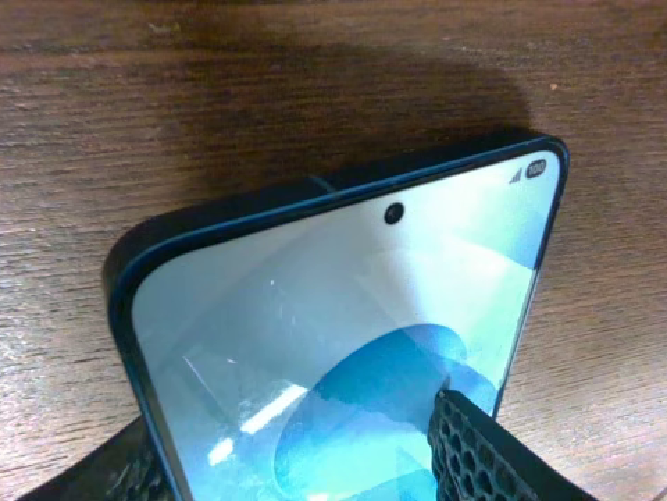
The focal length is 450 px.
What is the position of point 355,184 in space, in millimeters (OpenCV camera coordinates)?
(3, -10, 70)

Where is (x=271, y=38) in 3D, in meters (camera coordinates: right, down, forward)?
(-0.009, -0.031, 0.065)

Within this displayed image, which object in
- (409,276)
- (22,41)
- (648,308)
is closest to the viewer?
(22,41)

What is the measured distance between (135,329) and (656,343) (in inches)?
5.66

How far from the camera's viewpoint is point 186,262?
62mm

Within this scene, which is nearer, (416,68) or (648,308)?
(416,68)

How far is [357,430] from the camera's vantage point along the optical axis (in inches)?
3.65

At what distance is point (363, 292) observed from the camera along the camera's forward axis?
0.251 ft

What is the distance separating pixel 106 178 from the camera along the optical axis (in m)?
0.07

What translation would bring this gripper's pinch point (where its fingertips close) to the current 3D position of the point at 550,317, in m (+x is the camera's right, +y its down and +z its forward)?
(0.058, -0.017, 0.020)

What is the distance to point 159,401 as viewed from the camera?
0.230 ft

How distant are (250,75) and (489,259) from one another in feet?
0.17

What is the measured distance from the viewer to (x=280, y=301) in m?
0.07

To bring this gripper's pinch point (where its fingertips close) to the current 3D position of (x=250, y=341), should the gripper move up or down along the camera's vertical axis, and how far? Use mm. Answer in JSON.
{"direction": "up", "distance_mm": 19}

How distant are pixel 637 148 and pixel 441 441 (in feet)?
0.24

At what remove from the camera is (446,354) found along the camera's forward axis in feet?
0.30

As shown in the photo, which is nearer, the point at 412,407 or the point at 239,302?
the point at 239,302

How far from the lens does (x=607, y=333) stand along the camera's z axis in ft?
0.41

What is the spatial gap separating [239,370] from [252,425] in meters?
0.01

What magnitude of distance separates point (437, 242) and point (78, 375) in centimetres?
7.3

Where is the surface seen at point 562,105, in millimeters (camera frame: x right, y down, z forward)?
(42, -27, 83)

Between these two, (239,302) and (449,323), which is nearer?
(239,302)

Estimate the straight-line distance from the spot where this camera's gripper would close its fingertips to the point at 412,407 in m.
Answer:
0.02

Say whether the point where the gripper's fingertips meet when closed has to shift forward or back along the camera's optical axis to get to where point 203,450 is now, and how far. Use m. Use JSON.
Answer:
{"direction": "back", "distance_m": 0.017}

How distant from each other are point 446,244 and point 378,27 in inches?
1.44

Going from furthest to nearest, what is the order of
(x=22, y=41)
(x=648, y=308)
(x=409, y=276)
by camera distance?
(x=648, y=308) > (x=409, y=276) > (x=22, y=41)

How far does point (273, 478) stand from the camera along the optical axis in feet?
0.29
